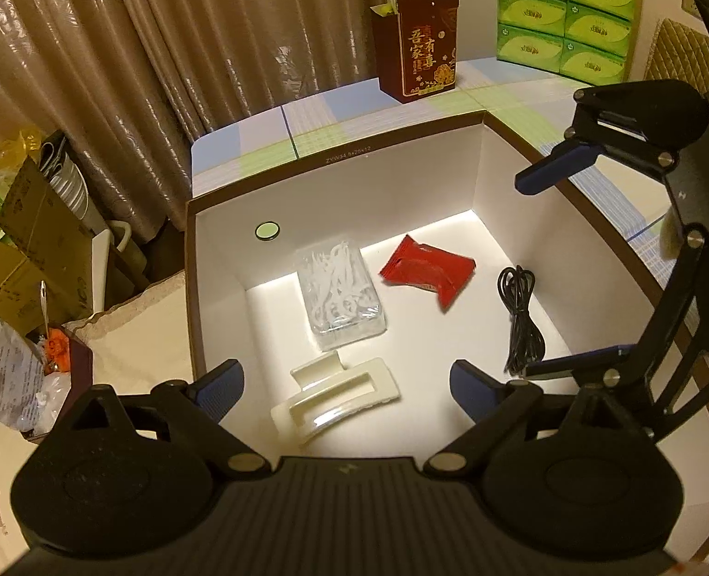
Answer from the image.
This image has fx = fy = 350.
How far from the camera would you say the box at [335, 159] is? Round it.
23cm
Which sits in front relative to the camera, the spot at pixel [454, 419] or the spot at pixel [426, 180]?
The spot at pixel [454, 419]
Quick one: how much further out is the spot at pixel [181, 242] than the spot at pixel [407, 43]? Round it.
104cm
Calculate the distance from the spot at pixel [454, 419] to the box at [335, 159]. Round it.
20cm
